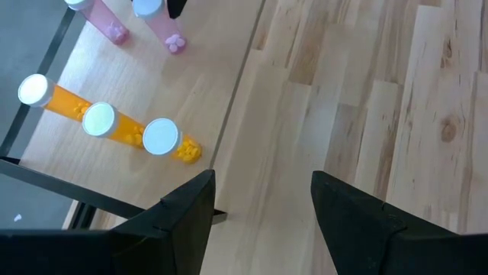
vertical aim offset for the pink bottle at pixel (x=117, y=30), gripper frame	0.076m up
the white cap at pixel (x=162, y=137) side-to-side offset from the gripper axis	0.068m to the left
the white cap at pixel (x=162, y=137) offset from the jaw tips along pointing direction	0.064m
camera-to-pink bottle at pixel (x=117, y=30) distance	0.259m
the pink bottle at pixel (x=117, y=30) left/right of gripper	left
